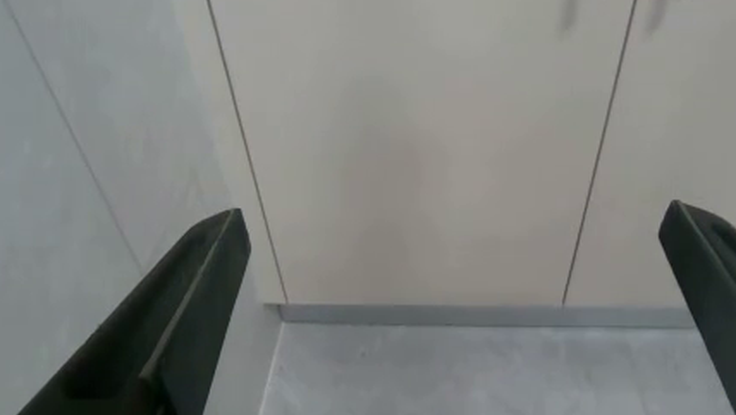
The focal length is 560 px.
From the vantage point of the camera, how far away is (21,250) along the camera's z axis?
0.356 metres

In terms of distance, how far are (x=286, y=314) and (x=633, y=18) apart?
609 millimetres

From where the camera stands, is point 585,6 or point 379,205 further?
point 379,205

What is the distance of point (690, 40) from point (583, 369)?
19.03 inches

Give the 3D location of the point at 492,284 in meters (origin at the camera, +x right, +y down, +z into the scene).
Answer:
(0.167, 0.104, 0.742)

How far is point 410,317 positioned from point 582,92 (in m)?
0.447

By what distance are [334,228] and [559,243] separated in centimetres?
28.1

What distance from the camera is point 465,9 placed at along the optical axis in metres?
0.523

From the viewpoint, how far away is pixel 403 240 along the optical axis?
70.4cm

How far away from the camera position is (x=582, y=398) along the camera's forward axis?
2.495 ft

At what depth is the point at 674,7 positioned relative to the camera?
50.3 cm

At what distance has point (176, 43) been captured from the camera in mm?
551

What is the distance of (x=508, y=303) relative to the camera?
29.95 inches

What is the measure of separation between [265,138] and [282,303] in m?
0.263

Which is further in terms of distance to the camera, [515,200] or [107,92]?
[515,200]

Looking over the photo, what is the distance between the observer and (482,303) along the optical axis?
0.763 metres

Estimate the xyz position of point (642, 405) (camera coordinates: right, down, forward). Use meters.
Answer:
(0.386, 0.278, 0.744)

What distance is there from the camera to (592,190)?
2.084 feet

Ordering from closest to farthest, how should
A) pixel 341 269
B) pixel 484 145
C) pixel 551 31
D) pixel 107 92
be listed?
pixel 107 92
pixel 551 31
pixel 484 145
pixel 341 269

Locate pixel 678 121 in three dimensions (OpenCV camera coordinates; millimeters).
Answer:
(325, -90, 571)

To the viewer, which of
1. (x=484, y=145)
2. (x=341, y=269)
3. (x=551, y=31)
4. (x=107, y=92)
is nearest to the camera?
(x=107, y=92)

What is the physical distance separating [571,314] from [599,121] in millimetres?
372
